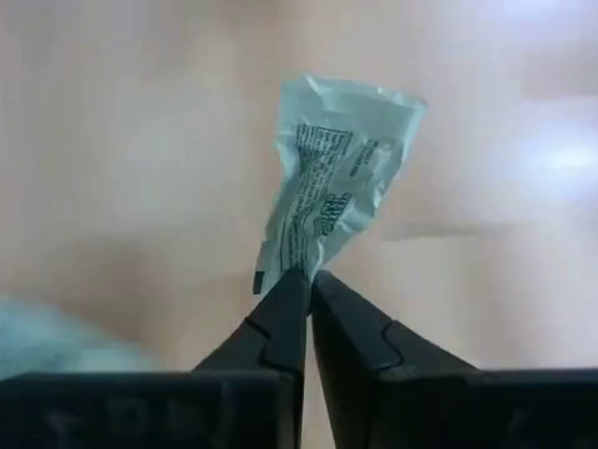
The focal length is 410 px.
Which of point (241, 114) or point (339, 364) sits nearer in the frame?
point (339, 364)

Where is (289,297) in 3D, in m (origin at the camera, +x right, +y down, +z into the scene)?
(-0.002, 0.015, 0.087)

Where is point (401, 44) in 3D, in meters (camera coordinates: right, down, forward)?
(0.038, -0.067, 0.152)

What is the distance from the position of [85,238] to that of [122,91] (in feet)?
0.160

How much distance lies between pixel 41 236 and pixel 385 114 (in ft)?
0.355

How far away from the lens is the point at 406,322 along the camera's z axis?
14.7 centimetres

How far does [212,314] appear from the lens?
132mm

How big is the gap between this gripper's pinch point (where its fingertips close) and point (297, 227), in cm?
1.8

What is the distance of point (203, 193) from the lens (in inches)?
5.24

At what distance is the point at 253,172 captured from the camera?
137mm

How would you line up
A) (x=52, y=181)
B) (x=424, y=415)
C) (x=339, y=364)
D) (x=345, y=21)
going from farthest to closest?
(x=345, y=21)
(x=52, y=181)
(x=339, y=364)
(x=424, y=415)

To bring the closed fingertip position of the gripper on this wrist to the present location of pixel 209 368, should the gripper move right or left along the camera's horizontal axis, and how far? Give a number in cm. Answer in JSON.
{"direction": "left", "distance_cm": 1.8}

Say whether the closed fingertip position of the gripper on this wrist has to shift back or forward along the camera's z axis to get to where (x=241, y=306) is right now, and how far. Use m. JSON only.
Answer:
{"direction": "forward", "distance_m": 0.024}

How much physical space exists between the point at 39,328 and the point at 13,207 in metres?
0.038

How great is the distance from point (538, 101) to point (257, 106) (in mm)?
112

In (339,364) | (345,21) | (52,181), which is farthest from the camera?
(345,21)

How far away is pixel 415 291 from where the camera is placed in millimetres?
148

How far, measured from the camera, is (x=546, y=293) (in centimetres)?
16.0

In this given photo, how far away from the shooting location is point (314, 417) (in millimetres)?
138

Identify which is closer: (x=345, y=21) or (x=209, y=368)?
(x=209, y=368)

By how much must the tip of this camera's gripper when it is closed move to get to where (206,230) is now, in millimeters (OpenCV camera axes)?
(-35, -16, 23)

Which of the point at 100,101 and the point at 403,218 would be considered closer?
the point at 100,101

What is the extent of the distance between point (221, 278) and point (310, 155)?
52 millimetres

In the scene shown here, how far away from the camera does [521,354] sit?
15.7 cm

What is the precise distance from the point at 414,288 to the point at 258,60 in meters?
0.097

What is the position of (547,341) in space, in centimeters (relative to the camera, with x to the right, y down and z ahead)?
(9.5, 4.4, 15.9)

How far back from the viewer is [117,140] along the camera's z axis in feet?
0.419
